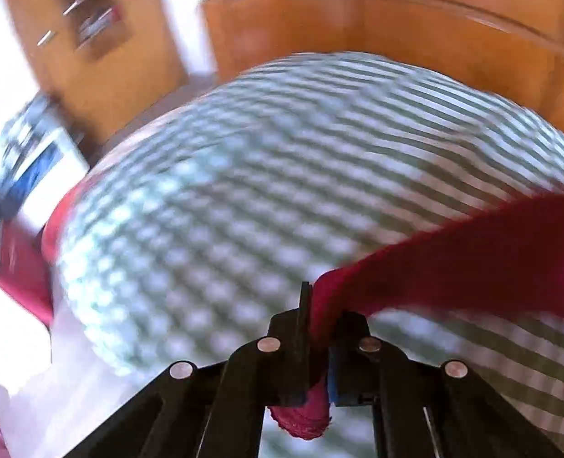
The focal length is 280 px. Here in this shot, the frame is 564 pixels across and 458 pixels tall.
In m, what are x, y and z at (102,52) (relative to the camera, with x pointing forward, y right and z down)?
(1.303, -1.249, -1.151)

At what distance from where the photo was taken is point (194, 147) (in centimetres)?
34.6

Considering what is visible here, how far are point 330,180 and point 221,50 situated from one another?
686 mm

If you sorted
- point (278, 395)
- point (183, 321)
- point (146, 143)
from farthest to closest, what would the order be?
point (146, 143)
point (183, 321)
point (278, 395)

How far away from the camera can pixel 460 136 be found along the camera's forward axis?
280mm

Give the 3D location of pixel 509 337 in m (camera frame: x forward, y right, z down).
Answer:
(0.157, 0.178, 0.090)

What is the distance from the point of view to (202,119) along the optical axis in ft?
1.26

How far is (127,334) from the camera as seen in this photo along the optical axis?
8.46 inches

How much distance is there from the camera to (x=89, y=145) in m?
1.60

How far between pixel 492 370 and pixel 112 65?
2232 millimetres

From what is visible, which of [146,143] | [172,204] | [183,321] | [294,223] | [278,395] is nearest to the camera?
[278,395]

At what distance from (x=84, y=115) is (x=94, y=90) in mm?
182

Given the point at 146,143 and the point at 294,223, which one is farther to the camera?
the point at 146,143

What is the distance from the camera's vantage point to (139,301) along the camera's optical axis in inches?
9.11

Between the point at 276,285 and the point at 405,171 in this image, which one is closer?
the point at 276,285

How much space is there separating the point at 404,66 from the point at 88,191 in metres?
0.54

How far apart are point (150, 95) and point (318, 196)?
208.1cm

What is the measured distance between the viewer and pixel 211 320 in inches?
8.31

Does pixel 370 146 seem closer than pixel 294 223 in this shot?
No

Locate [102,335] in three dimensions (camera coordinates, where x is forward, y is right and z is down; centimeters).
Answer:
(21.9, -17.8, 10.3)

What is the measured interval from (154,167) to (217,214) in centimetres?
13.7

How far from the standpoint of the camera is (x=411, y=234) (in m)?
0.23

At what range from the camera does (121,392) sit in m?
0.19
